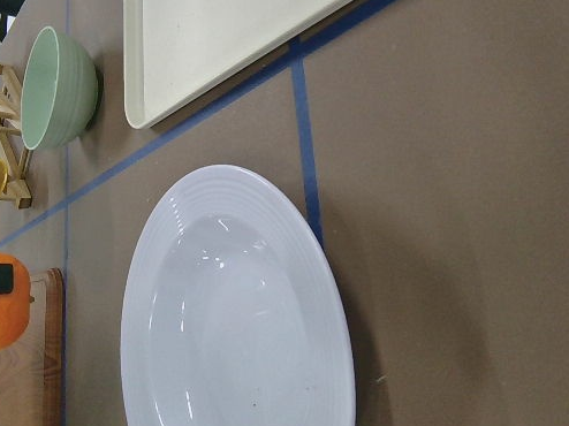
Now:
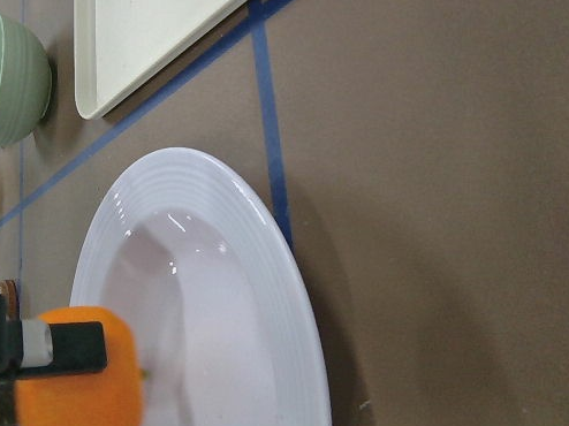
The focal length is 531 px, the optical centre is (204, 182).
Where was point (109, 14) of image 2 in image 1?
[157, 34]
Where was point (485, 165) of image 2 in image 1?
[481, 194]
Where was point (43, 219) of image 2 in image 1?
[89, 214]
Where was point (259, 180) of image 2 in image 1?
[296, 194]
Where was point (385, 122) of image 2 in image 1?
[403, 153]
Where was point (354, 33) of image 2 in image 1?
[379, 78]
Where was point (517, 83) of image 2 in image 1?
[508, 132]
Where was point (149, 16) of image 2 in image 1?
[195, 41]
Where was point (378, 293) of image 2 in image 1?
[394, 290]
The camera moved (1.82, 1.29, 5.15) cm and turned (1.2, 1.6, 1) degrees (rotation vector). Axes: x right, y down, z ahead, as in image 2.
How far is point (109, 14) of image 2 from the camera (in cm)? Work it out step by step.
In image 1: (157, 34)
Lens distortion: small
Without the rotation = (157, 34) rotated by (-1.2, -1.6, -1) degrees = (140, 46)
Parallax in y = 46 − 14 = 32 px
Pixels from centre = 46 − 182 = -136 px
Depth = (focal length × move down − pixels from centre × move ahead) / parallax = (531 × 1.29 − (-136) × 5.15) / 32 = (684.99 − (-700.4)) / 32 = 1385.39 / 32 = 43.3 cm
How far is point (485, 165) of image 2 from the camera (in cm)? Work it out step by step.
In image 1: (481, 194)
Lens distortion: small
Without the rotation = (481, 194) rotated by (-1.2, -1.6, -1) degrees = (463, 200)
Parallax in y = 200 − 165 = 35 px
Pixels from centre = 200 − 182 = 18 px
Depth = (focal length × move down − pixels from centre × move ahead) / parallax = (531 × 1.29 − 18 × 5.15) / 35 = (684.99 − 92.7) / 35 = 592.29 / 35 = 16.9 cm
